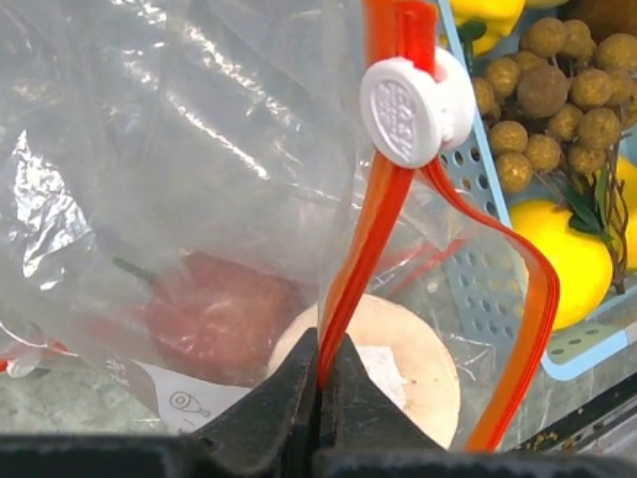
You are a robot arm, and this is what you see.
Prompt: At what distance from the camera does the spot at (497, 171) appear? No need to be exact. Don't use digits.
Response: Twelve inches.

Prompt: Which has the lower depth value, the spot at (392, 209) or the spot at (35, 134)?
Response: The spot at (392, 209).

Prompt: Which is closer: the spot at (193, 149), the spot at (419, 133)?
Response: The spot at (419, 133).

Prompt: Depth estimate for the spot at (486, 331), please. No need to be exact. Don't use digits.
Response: Thirteen inches.

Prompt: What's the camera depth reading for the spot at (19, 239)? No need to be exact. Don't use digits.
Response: Eleven inches.

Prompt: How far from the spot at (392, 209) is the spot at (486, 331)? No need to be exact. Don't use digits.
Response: Ten inches.

